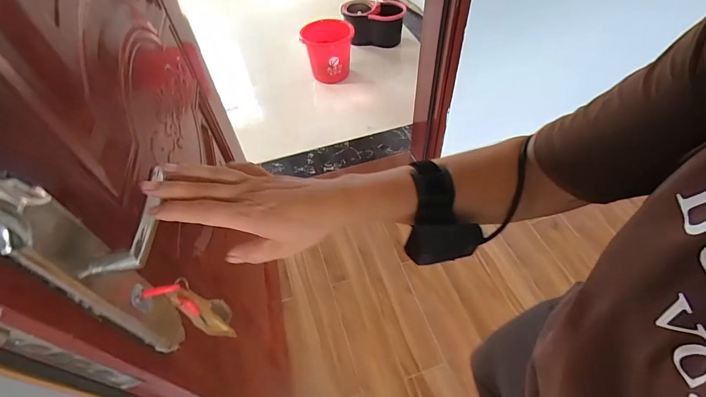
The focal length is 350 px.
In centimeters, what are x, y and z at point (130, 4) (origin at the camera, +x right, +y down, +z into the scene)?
(-37.6, -33.0, 60.1)

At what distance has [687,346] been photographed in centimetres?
19.8

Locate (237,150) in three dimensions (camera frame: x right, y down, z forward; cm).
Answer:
(-35.0, -14.5, 107.1)

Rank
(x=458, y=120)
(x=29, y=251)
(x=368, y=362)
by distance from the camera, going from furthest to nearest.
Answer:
(x=458, y=120), (x=368, y=362), (x=29, y=251)

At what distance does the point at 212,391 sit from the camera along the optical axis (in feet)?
1.742

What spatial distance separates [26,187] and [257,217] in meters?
0.166

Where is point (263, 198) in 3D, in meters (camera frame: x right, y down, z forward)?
(-0.076, 0.000, 0.298)

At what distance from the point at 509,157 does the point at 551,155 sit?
4.4 centimetres

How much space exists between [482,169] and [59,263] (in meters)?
0.372

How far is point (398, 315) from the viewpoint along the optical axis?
1.340 m

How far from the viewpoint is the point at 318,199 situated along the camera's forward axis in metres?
0.301

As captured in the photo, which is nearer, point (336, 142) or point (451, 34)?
point (451, 34)

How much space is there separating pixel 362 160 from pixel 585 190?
1.608m

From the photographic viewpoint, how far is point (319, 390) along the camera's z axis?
1161mm

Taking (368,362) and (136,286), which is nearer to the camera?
(136,286)

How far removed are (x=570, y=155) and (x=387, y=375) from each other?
1117 millimetres

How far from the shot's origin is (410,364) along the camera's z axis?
48.30 inches

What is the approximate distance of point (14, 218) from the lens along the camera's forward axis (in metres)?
0.243

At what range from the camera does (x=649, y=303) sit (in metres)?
0.215

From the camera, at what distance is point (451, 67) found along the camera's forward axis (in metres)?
1.566

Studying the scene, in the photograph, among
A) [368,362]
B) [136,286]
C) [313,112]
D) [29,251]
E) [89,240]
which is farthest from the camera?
[313,112]

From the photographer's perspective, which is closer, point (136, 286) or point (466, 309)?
point (136, 286)

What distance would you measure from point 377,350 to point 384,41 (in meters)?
2.254
